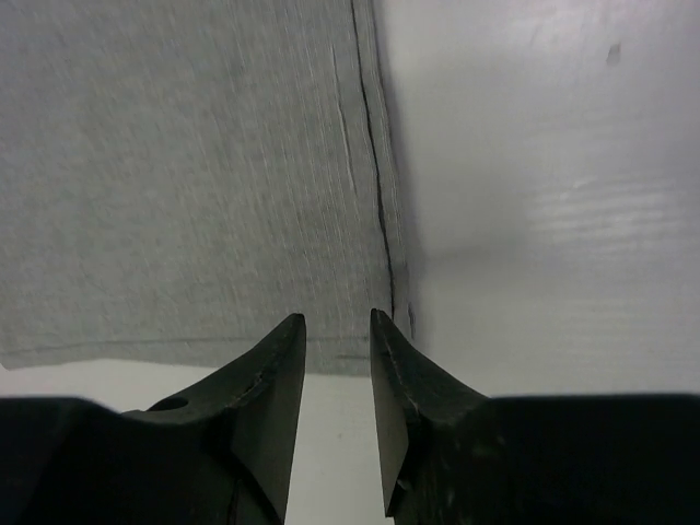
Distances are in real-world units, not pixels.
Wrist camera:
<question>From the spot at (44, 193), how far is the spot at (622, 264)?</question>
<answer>25.5 cm.</answer>
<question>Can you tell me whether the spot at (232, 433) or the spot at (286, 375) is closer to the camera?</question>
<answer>The spot at (232, 433).</answer>
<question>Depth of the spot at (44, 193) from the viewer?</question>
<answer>20.8 cm.</answer>
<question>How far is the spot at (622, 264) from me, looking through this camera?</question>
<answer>15.4 cm.</answer>
